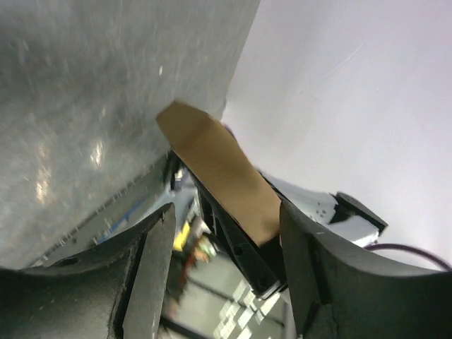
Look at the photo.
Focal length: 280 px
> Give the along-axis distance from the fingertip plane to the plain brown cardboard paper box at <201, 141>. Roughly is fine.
2 in.
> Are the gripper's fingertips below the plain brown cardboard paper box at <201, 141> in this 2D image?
Yes.
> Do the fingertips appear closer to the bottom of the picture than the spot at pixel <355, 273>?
No.
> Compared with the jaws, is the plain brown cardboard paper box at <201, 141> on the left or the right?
Left.
